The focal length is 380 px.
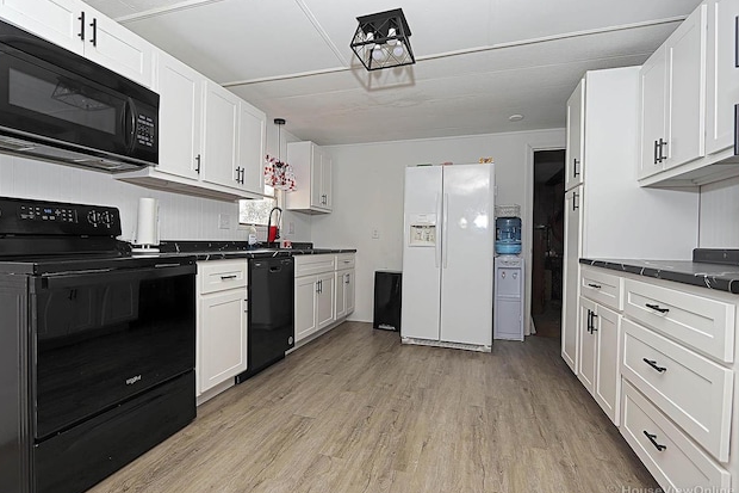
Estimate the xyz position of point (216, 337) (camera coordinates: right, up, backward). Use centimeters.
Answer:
(-95, -56, -235)

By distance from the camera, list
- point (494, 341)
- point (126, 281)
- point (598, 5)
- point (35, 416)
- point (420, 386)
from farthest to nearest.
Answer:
1. point (494, 341)
2. point (420, 386)
3. point (598, 5)
4. point (126, 281)
5. point (35, 416)

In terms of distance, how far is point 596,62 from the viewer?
2713 mm

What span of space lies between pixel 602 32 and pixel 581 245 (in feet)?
4.34

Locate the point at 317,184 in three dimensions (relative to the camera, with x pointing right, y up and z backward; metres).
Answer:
(-0.62, 0.74, -4.57)

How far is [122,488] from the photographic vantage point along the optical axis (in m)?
1.53

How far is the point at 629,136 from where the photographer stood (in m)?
2.48

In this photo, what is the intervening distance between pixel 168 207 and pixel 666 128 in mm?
3176

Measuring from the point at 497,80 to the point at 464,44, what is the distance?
68 cm

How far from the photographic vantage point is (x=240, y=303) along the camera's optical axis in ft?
8.47

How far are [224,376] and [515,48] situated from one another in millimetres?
2851

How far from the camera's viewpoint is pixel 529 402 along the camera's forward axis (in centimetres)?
246

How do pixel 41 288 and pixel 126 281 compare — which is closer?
pixel 41 288

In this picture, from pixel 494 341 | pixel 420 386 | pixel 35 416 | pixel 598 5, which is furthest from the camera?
pixel 494 341

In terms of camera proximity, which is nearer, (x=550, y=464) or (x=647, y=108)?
(x=550, y=464)

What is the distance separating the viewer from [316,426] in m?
2.09

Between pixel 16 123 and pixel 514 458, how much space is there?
2592mm

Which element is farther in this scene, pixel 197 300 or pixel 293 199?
pixel 293 199

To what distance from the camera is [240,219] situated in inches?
144

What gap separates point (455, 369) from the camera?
3.11 meters

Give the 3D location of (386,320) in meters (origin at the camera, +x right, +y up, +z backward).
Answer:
(0.20, -0.86, -4.44)

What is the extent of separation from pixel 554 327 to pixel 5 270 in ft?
16.4

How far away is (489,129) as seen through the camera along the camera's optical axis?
14.2ft
